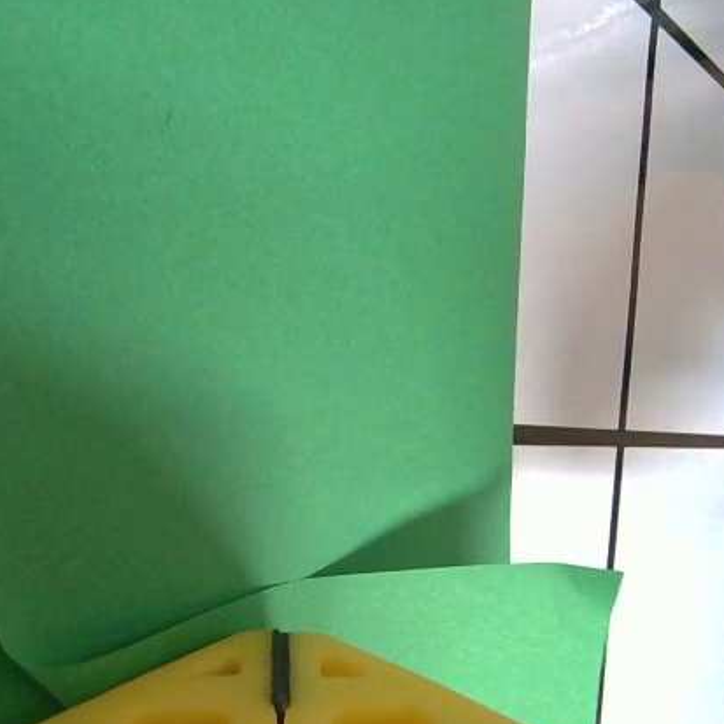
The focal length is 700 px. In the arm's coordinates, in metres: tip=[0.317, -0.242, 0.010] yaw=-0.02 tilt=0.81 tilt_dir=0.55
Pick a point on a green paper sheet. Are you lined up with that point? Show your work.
Green paper sheet: at (241, 305)
Spot straight below the gripper: (264, 659)
Error right in the picture ≈ -0.004 m
Error up in the picture ≈ 0.048 m
Picture right, in the arm's axes = (cos(yaw), sin(yaw)) = (cos(-0.02), sin(-0.02)) = (1.000, -0.020)
Picture up, in the arm's axes = (-sin(yaw), cos(yaw)) = (0.020, 1.000)
Move = error right × picture right + error up × picture up = -0.004 × (1.000, -0.020) + 0.048 × (0.020, 1.000) = (-0.003, 0.048) m
New position = tip + move = (0.317, -0.242) + (-0.003, 0.048) = (0.314, -0.194) m
Length of the move = √((-0.003)² + 0.048²) = 0.048 m
Lined up (within 0.02 m)? 0.048 ≥ 0.02, so no
